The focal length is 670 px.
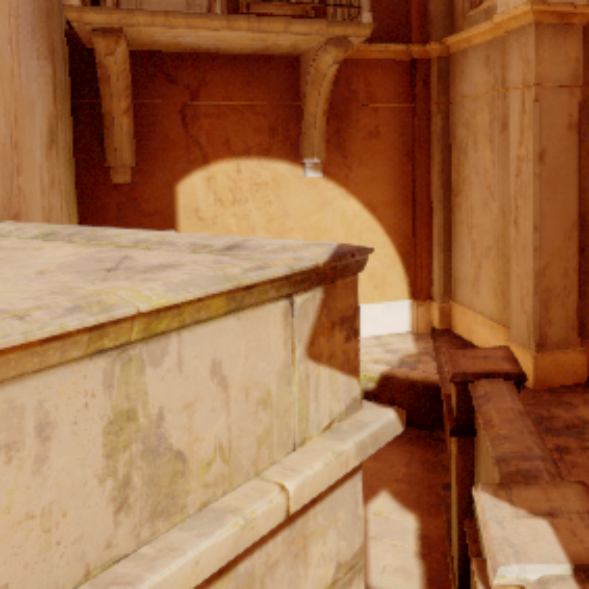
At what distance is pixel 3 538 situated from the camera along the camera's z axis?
2233 millimetres

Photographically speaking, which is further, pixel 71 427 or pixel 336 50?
pixel 336 50

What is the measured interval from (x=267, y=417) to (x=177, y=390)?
560 millimetres

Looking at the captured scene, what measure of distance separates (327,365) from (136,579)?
1301 mm

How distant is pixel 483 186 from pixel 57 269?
23.2 ft

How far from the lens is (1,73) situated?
258 inches

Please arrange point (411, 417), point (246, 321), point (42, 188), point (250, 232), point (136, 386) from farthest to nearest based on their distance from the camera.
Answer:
point (250, 232) > point (411, 417) > point (42, 188) > point (246, 321) > point (136, 386)

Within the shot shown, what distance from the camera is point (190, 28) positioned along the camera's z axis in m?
7.79

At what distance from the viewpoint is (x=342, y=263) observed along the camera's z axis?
336 cm

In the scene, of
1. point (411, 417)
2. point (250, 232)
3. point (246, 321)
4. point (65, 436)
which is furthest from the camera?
point (250, 232)

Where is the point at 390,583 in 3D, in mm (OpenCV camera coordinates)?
(956, 2638, 6565)

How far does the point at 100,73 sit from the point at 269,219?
3.12m

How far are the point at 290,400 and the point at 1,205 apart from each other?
176 inches

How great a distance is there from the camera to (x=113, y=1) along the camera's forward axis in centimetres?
912

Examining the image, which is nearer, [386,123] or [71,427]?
[71,427]

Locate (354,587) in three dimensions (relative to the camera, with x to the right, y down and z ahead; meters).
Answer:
(0.37, 1.55, 3.83)

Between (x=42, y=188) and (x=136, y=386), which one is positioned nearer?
(x=136, y=386)

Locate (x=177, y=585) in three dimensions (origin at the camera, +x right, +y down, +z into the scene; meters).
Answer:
(-0.36, 0.97, 2.56)

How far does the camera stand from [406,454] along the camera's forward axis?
27.4 feet

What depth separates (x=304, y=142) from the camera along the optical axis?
9.98m

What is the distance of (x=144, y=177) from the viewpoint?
989 cm

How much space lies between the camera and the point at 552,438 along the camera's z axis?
6.62 m

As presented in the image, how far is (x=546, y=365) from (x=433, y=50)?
5095mm
